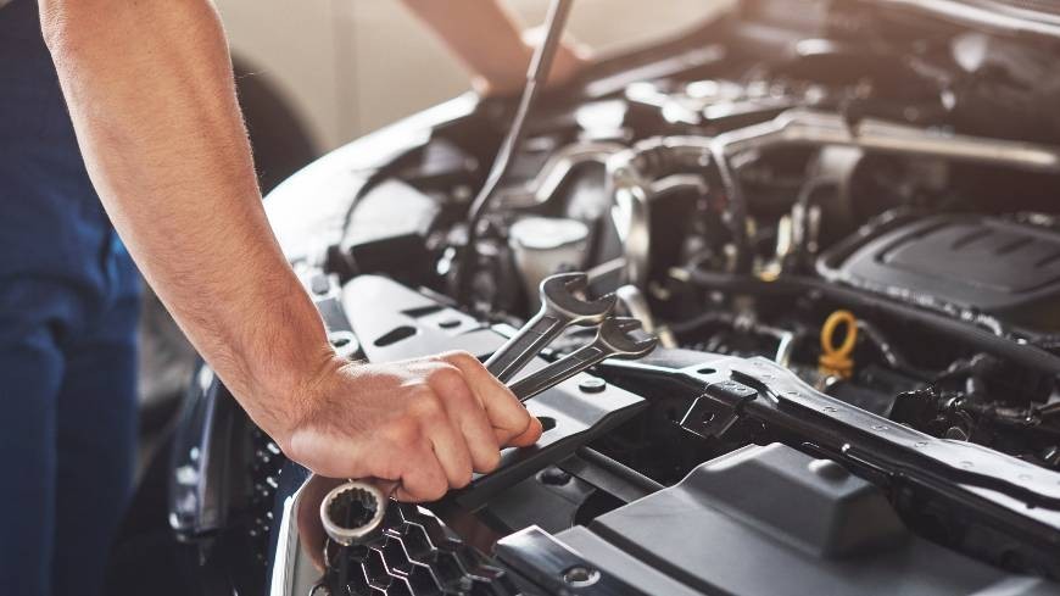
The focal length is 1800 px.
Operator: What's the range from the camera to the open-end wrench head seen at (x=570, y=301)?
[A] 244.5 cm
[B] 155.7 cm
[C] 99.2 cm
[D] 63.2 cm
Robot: C
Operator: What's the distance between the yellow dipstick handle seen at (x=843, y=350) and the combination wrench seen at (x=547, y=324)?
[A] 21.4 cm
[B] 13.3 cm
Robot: A
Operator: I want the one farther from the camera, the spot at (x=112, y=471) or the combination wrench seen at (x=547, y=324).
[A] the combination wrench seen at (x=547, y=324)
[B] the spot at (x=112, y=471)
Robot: B
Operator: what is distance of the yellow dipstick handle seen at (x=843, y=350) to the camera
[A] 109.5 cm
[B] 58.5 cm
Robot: A
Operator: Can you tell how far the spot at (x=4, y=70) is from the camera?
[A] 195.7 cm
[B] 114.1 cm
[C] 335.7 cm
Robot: B
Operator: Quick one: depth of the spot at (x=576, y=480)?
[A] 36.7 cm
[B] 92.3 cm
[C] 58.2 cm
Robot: B
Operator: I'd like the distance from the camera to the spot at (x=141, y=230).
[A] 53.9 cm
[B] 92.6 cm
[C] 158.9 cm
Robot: B
